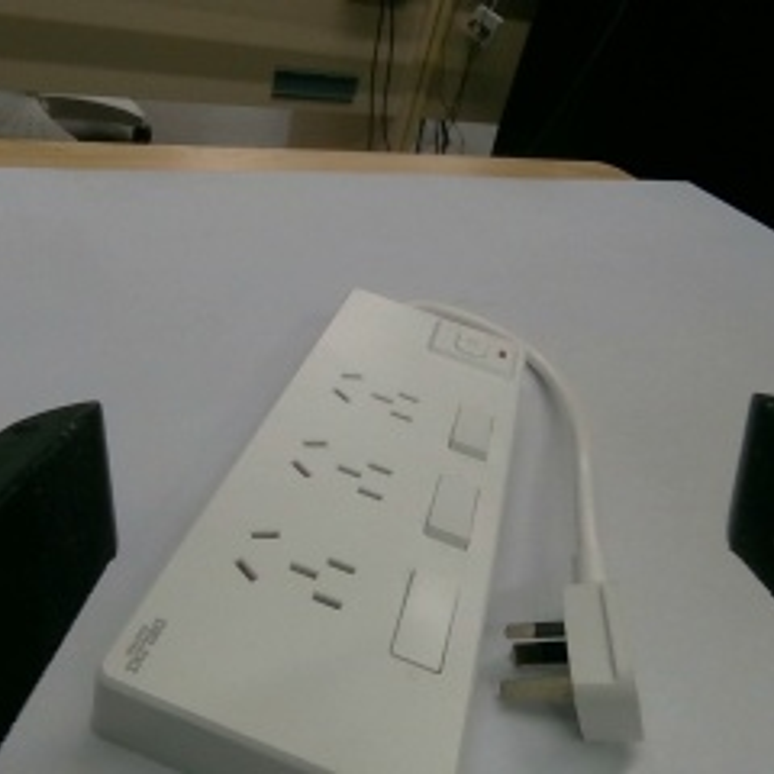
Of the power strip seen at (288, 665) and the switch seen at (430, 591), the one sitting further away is the switch.
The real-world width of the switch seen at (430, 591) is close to 14 mm.
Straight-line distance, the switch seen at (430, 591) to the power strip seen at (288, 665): 47 mm.
